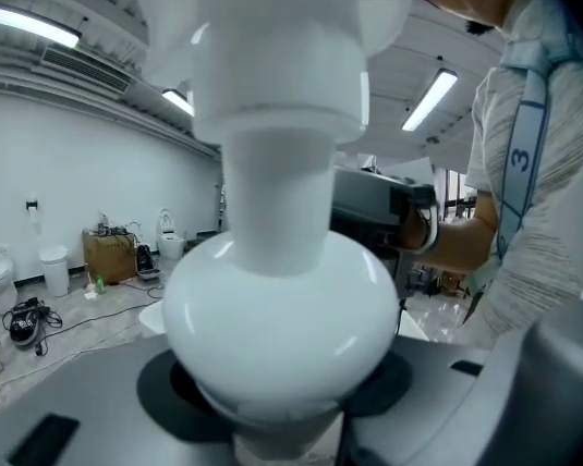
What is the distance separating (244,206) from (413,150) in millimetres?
4249

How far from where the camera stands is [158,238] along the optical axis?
8.974 feet

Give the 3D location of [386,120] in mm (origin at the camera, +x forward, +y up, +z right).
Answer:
(2264, 1842, 1580)

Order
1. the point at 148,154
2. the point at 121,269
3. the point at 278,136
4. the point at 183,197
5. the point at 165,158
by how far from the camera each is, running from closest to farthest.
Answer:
1. the point at 278,136
2. the point at 121,269
3. the point at 148,154
4. the point at 165,158
5. the point at 183,197

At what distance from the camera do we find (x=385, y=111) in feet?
6.741

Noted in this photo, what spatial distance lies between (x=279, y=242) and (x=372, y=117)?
3.196m

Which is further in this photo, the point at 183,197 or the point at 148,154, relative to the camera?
the point at 183,197

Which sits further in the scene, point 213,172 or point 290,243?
point 213,172

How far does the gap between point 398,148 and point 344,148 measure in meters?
1.198

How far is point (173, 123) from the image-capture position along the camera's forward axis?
2.532 meters

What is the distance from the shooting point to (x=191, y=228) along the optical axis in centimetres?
377.6

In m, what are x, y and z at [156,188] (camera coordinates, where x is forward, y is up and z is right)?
(2.603, 0.924, -2.652)

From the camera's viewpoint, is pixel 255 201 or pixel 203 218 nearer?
pixel 255 201

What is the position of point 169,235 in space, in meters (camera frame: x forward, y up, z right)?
(2.865, -0.032, -2.508)

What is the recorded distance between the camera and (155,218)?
2.679m

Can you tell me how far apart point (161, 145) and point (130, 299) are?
2980mm

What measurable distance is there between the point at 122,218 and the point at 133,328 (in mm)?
2149

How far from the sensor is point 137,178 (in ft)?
7.099

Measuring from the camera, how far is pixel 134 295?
134.7 centimetres

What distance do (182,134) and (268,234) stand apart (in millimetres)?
3809

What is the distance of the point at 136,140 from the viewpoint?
1972 mm

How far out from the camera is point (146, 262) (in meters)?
1.958

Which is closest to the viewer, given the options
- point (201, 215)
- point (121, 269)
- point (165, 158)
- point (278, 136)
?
point (278, 136)
